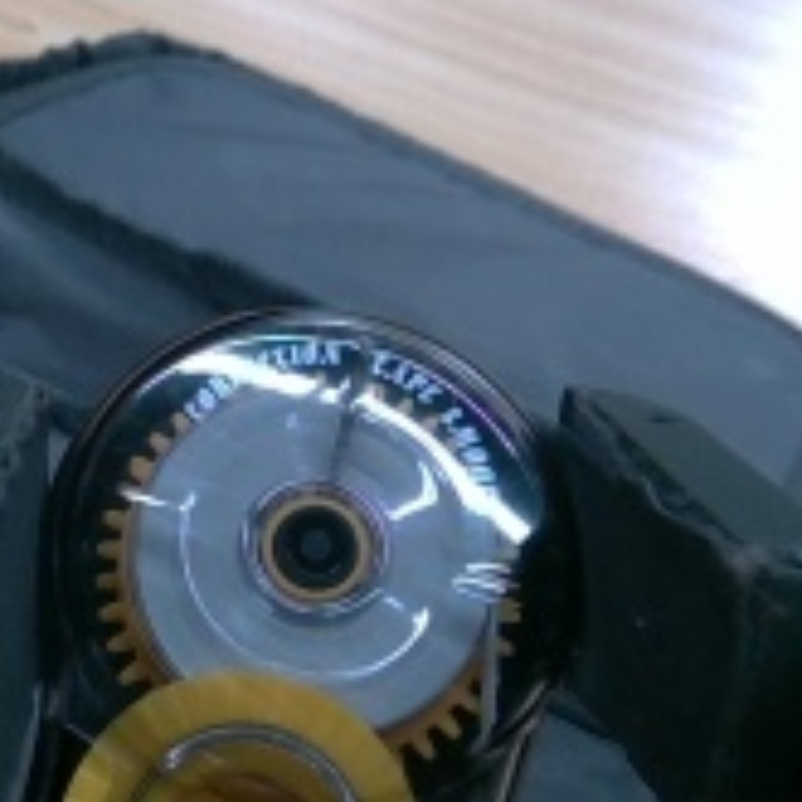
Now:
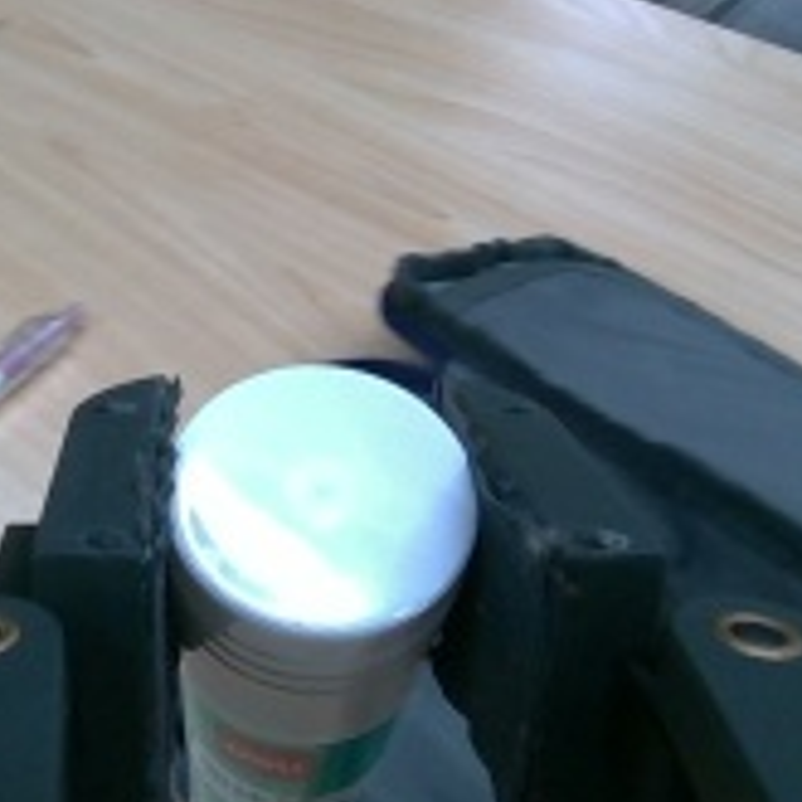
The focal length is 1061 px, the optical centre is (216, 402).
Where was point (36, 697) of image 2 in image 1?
on the gripper
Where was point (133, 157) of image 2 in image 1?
out of view
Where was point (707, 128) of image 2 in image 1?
out of view
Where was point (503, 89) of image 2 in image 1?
out of view
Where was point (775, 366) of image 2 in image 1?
[388, 150]
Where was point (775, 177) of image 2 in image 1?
out of view
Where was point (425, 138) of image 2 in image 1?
out of view
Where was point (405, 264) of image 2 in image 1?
out of view
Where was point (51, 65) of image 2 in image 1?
out of view
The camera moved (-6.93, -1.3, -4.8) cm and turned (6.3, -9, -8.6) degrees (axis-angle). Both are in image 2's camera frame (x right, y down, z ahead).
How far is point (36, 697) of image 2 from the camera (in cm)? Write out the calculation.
In image 1: it moves with the camera, so can't triangulate
Depth by eye ~ 6.3 cm
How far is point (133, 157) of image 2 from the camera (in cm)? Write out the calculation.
In image 1: out of view, so can't triangulate
Depth by eye ~ 39.7 cm
